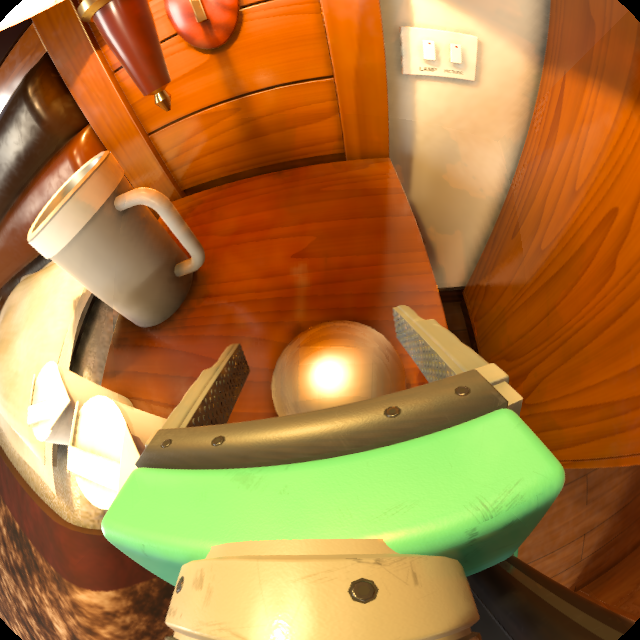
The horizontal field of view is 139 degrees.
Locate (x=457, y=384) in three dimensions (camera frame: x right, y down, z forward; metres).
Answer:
(0.039, 0.018, 0.067)

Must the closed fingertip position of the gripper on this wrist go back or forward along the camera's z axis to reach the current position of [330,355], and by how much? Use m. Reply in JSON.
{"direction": "forward", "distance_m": 0.032}

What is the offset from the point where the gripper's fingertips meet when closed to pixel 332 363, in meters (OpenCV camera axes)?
(0.011, 0.021, 0.029)

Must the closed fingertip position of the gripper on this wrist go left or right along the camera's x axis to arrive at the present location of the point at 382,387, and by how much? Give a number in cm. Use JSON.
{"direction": "right", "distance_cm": 5.0}

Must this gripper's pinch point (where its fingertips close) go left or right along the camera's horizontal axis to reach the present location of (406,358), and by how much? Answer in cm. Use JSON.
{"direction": "right", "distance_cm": 8.0}

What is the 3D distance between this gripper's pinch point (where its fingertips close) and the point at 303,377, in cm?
4.4

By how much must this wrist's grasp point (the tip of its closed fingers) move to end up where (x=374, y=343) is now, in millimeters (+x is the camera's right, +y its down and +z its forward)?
(46, 5, 31)

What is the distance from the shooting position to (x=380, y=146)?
0.36 meters

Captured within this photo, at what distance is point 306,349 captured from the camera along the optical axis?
223mm

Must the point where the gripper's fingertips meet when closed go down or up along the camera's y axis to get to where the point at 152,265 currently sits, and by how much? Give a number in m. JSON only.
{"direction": "up", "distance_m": 0.074}

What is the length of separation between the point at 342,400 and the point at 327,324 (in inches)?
2.78

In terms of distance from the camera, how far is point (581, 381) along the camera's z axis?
28.1 cm

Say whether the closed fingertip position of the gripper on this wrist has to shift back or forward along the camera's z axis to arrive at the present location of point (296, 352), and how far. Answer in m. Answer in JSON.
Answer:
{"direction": "forward", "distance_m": 0.039}

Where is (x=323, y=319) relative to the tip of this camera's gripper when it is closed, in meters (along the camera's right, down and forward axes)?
(0.005, -0.015, 0.076)

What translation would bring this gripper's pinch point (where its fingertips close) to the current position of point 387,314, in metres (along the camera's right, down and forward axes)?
(0.067, -0.020, 0.067)

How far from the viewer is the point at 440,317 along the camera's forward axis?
24.1cm

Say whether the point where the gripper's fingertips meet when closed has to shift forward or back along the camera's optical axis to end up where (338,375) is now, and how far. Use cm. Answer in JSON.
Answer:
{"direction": "forward", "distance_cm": 2.4}

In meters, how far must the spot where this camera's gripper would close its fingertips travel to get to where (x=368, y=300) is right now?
0.10

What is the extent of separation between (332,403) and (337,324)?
71 millimetres

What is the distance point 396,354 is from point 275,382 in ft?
0.35
